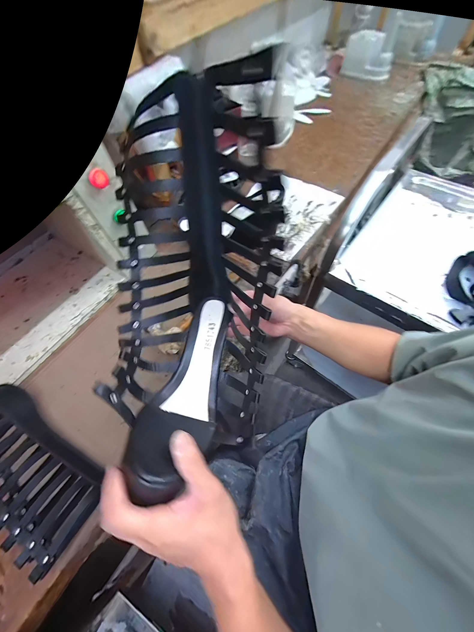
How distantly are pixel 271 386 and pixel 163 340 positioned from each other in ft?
0.981

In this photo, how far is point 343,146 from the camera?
0.807 m

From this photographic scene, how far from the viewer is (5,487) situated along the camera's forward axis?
328 mm

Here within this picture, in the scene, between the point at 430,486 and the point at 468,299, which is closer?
the point at 430,486

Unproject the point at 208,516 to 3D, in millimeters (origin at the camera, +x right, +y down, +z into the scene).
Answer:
(-25, 174, 197)

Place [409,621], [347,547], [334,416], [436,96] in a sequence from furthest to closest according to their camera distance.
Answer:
[436,96]
[334,416]
[347,547]
[409,621]

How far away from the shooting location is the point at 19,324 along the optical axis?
507mm

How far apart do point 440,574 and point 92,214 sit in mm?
608

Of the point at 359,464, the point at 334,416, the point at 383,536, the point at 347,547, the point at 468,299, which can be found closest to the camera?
the point at 383,536

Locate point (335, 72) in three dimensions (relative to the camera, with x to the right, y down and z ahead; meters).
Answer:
(0.453, -1.124, 1.045)

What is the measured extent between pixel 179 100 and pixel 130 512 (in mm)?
371

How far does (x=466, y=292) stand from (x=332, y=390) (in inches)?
28.06

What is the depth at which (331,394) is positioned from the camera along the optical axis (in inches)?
40.49

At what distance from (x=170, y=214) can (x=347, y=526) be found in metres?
0.403

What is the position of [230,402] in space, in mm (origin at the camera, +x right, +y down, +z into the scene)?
(-9, 119, 312)

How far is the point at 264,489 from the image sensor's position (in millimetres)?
396

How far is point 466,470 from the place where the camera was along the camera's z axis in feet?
0.575

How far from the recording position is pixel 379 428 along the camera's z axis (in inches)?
10.65

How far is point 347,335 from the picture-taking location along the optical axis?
37.3 centimetres

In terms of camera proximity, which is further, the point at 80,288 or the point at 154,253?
the point at 80,288

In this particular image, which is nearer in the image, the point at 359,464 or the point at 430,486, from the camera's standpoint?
the point at 430,486

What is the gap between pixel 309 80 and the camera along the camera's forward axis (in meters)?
1.066

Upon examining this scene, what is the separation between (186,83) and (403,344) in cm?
40.5
